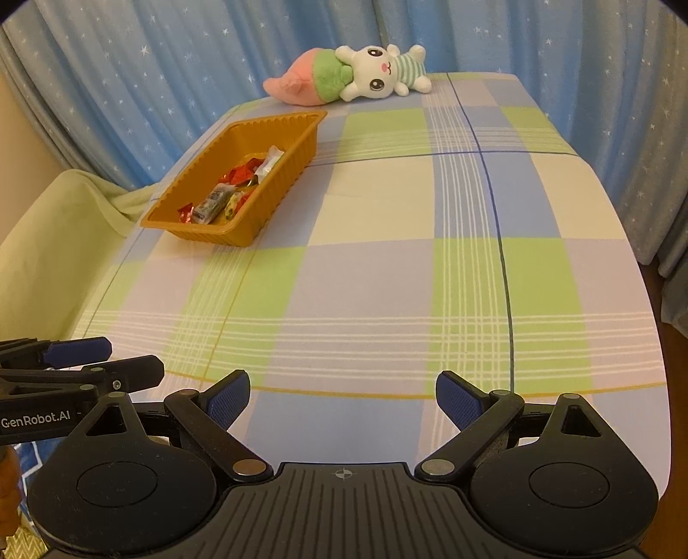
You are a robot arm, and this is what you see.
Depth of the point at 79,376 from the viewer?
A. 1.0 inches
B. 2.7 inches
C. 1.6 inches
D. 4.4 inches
D
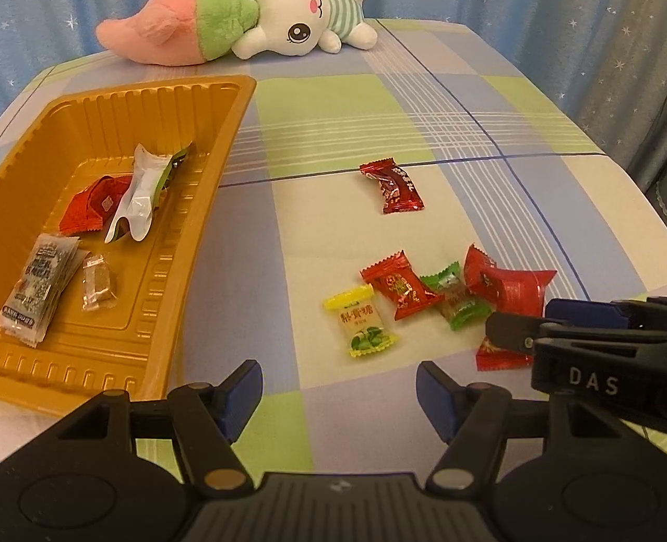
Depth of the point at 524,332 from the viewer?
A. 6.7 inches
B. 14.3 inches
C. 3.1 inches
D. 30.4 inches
A
